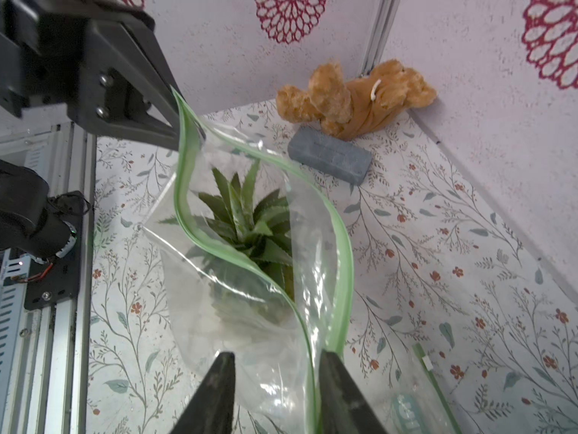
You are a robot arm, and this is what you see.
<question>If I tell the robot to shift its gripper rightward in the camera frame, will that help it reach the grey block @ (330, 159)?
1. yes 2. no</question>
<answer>1.</answer>
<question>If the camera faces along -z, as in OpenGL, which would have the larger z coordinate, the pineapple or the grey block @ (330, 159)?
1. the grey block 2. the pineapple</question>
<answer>2.</answer>
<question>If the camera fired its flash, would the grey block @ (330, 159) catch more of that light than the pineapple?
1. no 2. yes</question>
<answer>1.</answer>
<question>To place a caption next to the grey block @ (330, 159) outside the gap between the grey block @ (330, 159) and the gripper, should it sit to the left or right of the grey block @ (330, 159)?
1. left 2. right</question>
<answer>2.</answer>
